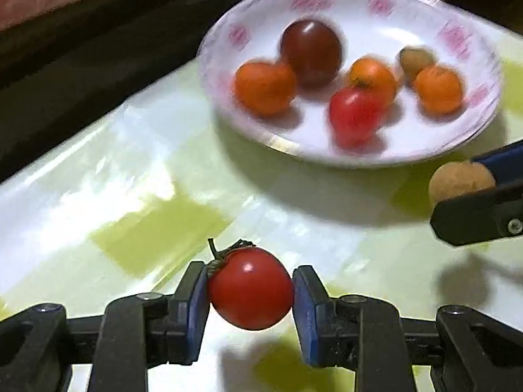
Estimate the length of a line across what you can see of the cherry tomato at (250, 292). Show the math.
Physical span ≈ 2.9 cm
Opposite edges: (249, 241), (251, 330)
Apparent span = √((251 - 249)² + (330 - 241)²) = 89 px
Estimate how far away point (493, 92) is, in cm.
23.7
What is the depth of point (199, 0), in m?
0.307
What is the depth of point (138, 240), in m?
0.226
